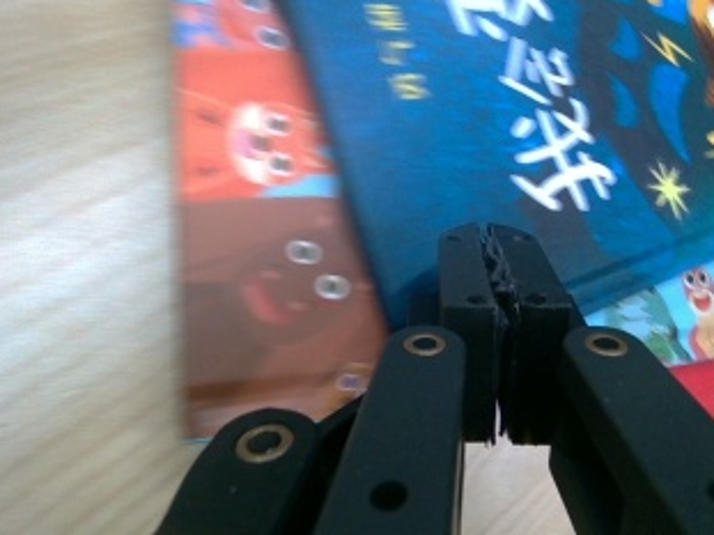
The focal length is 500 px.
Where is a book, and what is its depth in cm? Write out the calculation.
Position in the image: (281, 304)
Endpoints: (179, 213), (344, 206)
Apparent size = √((344 − 179)² + (213 − 206)²) = 165 px
True size ≈ 3.4 cm
Depth = focal length × true size / apparent size = 500 × 3.4 / 165 = 10.3 cm
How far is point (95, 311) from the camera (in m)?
0.11
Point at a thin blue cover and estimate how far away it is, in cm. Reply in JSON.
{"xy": [641, 120], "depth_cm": 17.2}
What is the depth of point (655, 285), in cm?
16.1
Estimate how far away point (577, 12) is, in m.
0.17
